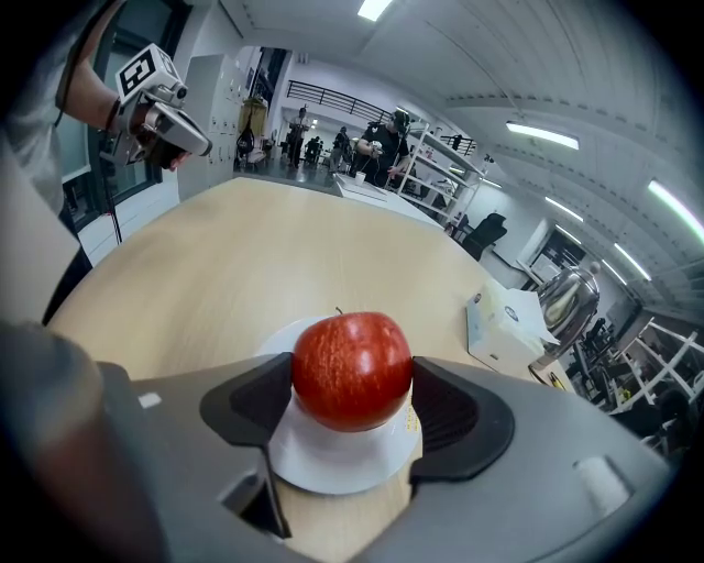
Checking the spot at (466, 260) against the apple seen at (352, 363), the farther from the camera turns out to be the spot at (466, 260).
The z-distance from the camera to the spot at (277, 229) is 31.1 cm.
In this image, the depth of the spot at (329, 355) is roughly 6.9 cm.
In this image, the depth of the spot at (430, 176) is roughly 305.0 cm.
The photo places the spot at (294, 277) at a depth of 22.3 cm.
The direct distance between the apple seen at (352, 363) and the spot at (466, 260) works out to 66.1 cm.
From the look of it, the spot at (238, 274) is 19.3 cm from the camera.
